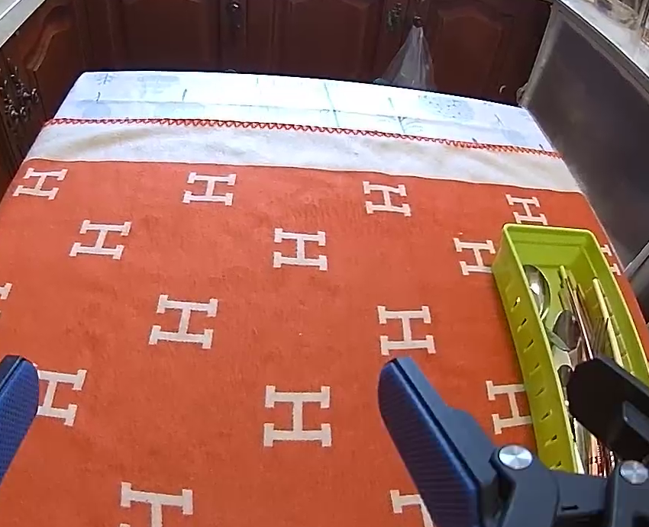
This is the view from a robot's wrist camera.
Depth to the spot at <243, 253>, please.
A: 642 mm
B: 390 mm
C: 1056 mm
D: 237 mm

B

distance camera the spot at <574, 41>
A: 1428 mm
B: 880 mm

B

What is the distance between the spot at <140, 441> and the spot at <62, 356>, measured point to point?
A: 157 mm
B: 88 mm

B

Compute the depth of the spot at <140, 441> in camera coordinates.
A: 409 mm
B: 276 mm

B

What depth does the camera see the spot at <340, 207> at?
A: 444 mm
B: 302 mm

A

Say how far the spot at <340, 207> is from the spot at <243, 253>.
A: 108 mm
B: 52 mm

A

I'm wondering how far the spot at <134, 153> is from the spot at <175, 452>.
A: 308 mm
B: 451 mm
C: 659 mm

A

